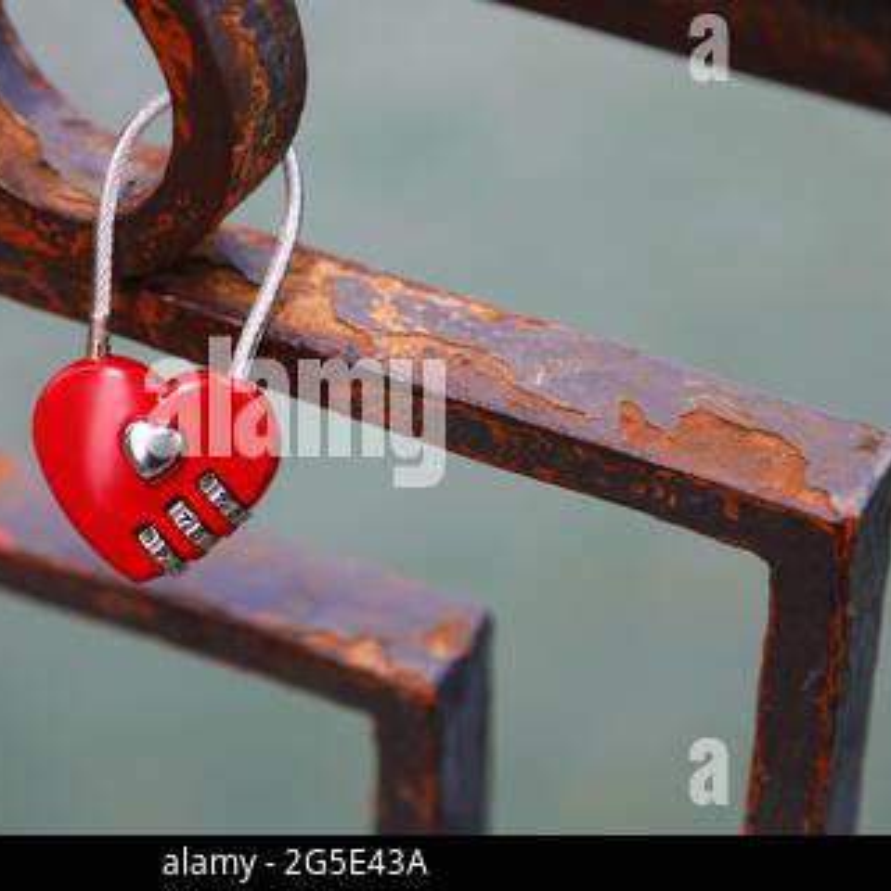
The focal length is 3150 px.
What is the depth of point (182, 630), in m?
0.646
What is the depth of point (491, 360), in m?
0.512
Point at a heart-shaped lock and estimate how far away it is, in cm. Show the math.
Location: (151, 424)
Opposite edges: (140, 580), (168, 101)
Size in the image = sqrt((168 - 140)^2 + (580 - 101)^2) = 480 px
Real size: about 8.0 cm
Distance from the camera = focal length * real size / size in the image = 3150 * 8.0 / 480 = 52.5 cm
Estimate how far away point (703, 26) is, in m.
0.445
